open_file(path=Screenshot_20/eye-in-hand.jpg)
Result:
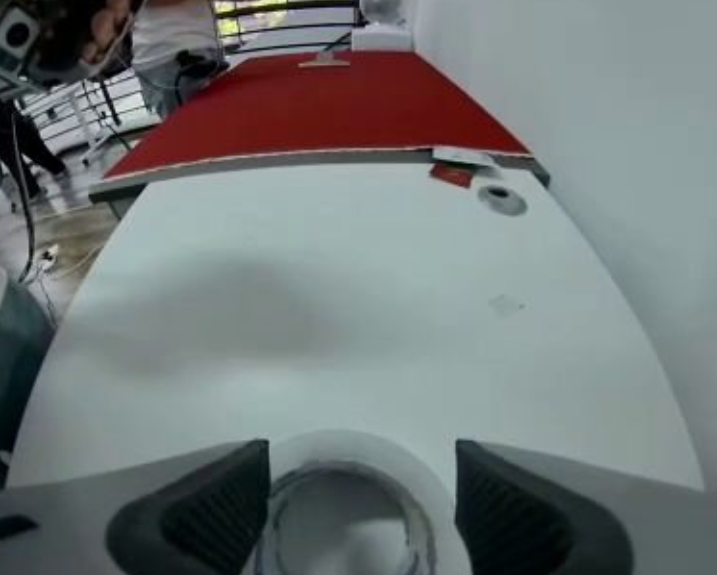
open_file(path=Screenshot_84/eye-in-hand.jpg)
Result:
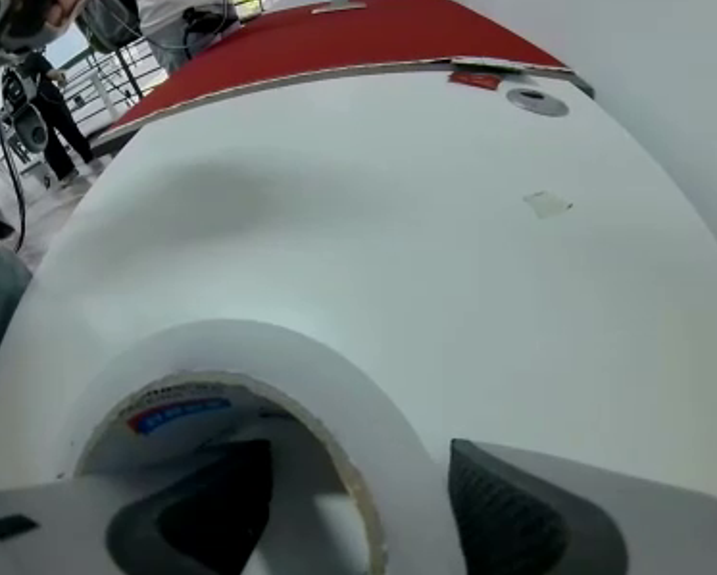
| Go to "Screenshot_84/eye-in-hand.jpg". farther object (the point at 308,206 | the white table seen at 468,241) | point at 308,206 |
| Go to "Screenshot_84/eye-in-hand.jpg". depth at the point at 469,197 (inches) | 7.1 |
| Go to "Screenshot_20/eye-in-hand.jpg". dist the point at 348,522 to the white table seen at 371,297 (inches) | 6.9 |
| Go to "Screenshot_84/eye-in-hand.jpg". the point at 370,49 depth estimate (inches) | 16.1 |
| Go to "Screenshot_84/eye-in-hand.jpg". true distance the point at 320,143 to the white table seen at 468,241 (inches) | 6.2 |
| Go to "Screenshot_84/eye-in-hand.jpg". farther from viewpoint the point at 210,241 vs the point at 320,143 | point at 320,143 |
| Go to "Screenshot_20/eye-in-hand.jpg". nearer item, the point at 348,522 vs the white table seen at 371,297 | point at 348,522 |
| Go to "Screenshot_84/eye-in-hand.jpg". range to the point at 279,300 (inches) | 5.9 |
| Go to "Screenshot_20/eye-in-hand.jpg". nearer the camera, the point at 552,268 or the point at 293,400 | point at 293,400 |
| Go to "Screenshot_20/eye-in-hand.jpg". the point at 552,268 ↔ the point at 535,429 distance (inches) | 7.1 |
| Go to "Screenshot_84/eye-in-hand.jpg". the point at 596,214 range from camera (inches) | 6.4 |
